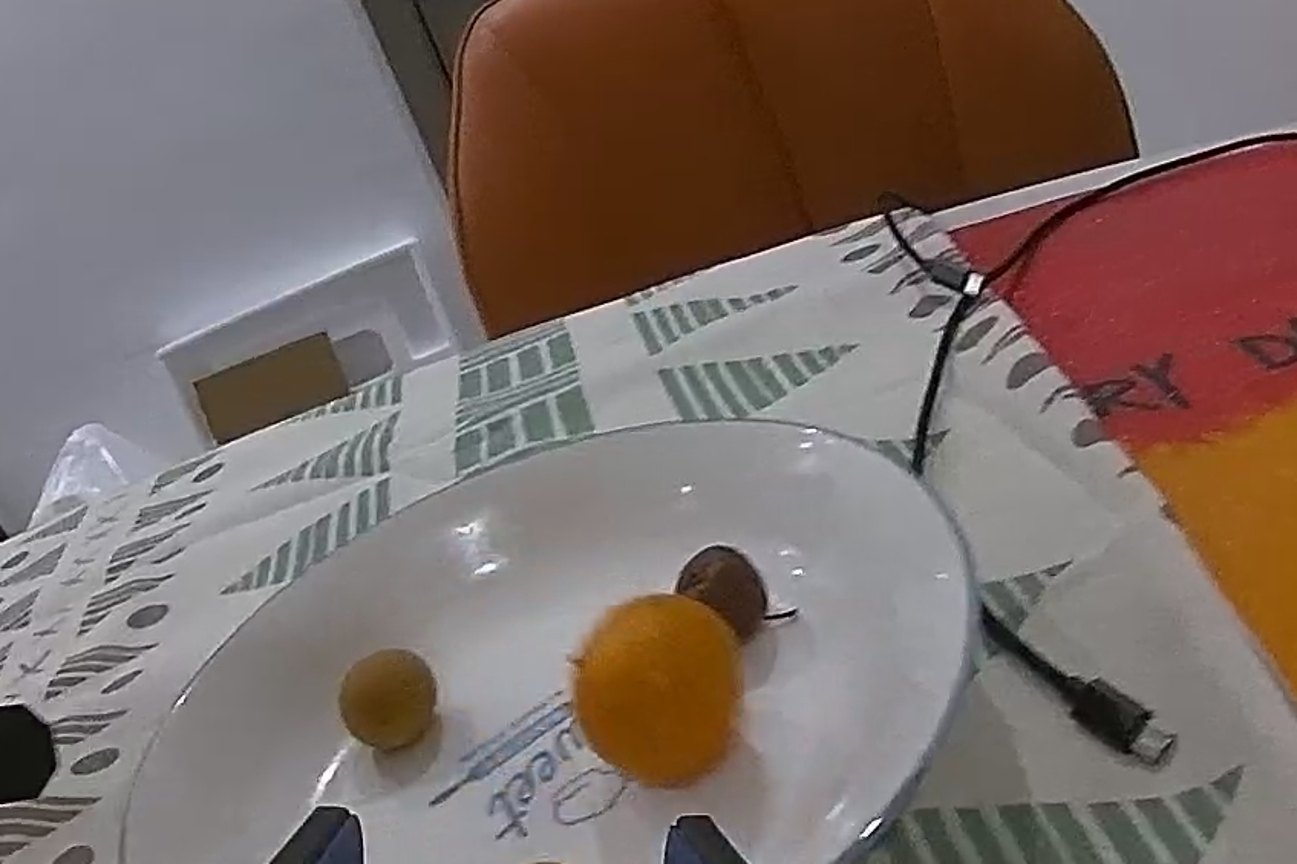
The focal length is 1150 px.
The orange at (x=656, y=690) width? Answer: 3.6 centimetres.
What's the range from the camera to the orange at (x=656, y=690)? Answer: 22.8 centimetres.
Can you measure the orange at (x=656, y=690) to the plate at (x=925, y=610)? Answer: 5.9 centimetres.
